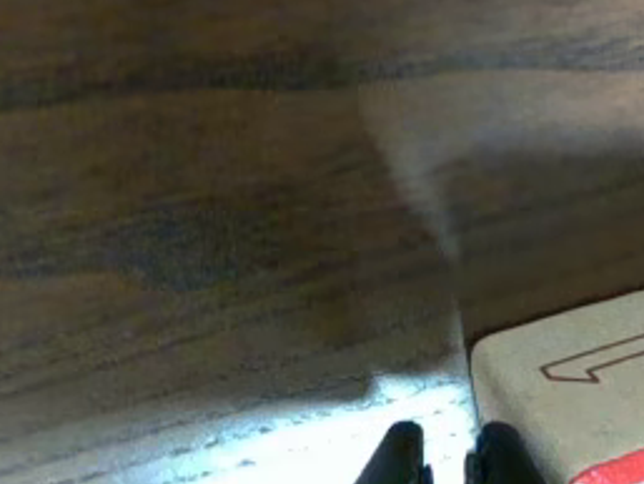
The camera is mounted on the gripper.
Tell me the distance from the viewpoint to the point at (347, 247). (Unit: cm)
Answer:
It's roughly 10.0 centimetres from the lens.
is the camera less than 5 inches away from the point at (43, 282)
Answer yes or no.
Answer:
Yes
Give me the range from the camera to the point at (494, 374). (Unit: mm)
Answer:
Around 99 millimetres.
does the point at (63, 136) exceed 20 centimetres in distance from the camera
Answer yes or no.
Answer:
No
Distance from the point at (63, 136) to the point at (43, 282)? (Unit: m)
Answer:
~0.017 metres
